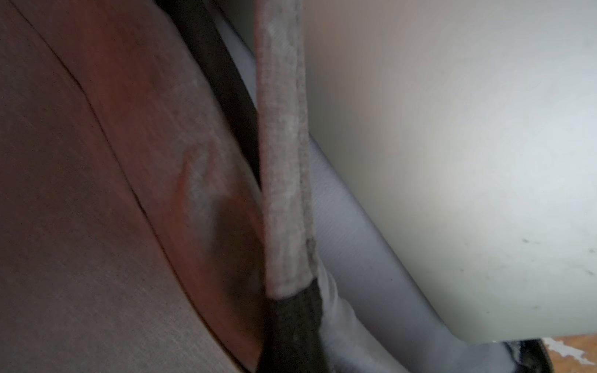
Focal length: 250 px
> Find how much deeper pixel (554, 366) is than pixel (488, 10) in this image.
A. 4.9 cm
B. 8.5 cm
B.
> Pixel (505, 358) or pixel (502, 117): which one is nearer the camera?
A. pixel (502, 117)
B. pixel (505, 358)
A.
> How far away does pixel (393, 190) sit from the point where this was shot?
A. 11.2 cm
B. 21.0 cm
A.
